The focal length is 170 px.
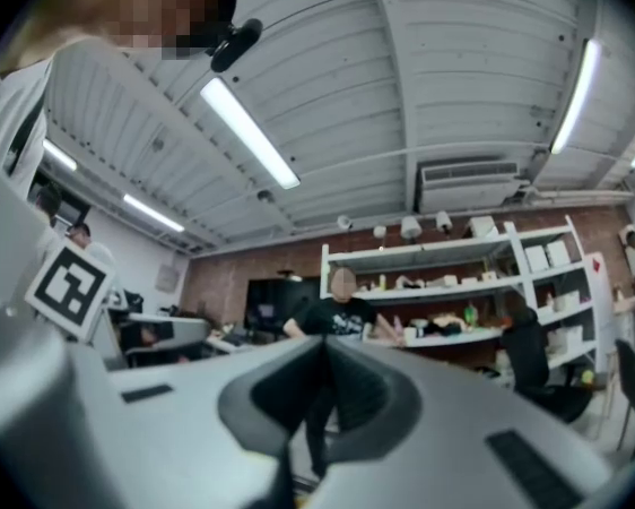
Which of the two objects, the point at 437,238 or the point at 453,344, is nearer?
the point at 453,344

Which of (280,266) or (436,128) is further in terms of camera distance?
(280,266)

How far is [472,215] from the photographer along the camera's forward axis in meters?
1.759

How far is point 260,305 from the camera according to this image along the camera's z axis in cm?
214.8

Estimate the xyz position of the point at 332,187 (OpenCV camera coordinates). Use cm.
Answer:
(20.6, -92.7, 222.3)

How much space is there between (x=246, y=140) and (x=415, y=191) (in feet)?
6.885

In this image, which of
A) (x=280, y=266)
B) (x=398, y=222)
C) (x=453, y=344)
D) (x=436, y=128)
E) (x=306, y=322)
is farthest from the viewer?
(x=280, y=266)

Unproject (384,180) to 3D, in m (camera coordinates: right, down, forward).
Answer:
(0.873, -0.972, 2.009)

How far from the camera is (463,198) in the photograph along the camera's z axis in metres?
1.631

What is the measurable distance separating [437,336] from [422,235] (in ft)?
4.480

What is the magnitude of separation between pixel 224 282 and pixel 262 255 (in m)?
1.111

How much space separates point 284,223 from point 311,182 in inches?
37.63

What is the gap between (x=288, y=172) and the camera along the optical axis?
1.564 m

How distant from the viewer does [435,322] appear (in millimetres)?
1238

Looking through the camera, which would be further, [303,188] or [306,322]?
[303,188]

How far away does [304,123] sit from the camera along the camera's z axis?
55.35 inches

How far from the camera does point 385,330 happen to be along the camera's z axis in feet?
4.150

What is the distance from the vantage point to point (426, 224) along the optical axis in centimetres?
207.1

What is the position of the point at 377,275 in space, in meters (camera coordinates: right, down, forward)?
(0.774, 0.269, 2.077)

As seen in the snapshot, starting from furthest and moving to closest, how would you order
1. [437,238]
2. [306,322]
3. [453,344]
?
[437,238] → [453,344] → [306,322]

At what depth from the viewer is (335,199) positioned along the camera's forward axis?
2456mm

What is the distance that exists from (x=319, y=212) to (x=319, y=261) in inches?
33.01

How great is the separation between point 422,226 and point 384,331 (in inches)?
62.45
